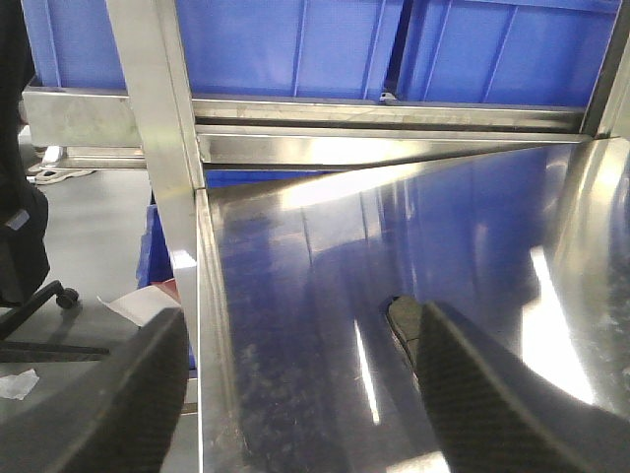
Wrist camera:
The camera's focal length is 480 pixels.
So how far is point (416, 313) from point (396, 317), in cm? 2.0
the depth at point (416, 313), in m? 0.433
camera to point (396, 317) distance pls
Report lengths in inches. 16.8
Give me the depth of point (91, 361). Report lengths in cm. 134.9
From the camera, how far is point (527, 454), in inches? 2.7
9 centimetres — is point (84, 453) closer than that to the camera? yes
